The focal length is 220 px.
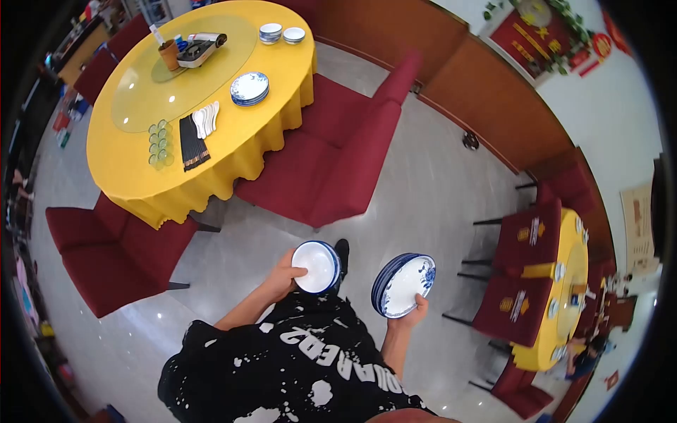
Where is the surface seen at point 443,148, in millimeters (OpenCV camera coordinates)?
(985, -557, 1791)

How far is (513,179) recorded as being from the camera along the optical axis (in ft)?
6.209

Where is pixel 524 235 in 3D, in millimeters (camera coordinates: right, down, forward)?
(1242, 175, 1034)

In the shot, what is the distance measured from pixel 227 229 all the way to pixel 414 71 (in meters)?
1.451

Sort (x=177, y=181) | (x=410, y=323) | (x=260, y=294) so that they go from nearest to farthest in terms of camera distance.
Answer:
(x=260, y=294), (x=410, y=323), (x=177, y=181)

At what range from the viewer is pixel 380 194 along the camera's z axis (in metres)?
1.614

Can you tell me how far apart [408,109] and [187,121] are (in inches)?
68.40

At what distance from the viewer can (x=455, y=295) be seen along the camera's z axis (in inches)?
61.92

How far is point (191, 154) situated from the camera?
0.692 meters

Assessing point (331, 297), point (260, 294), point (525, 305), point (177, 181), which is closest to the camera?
point (260, 294)

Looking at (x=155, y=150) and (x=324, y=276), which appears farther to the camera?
(x=155, y=150)

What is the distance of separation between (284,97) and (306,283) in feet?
2.374

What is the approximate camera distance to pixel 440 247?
1.599 meters

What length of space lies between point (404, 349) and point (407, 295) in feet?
0.478

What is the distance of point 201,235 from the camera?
135.9cm

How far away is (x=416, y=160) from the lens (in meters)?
1.728

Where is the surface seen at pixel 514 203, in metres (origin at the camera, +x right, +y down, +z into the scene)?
(2.066, -0.060, 1.908)

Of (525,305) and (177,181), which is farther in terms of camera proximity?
(525,305)

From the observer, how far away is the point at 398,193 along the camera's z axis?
1634 mm

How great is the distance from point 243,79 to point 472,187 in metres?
1.992

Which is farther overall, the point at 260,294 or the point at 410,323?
the point at 410,323

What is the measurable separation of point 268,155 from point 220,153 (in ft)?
1.147

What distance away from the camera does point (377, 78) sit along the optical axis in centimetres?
192.0
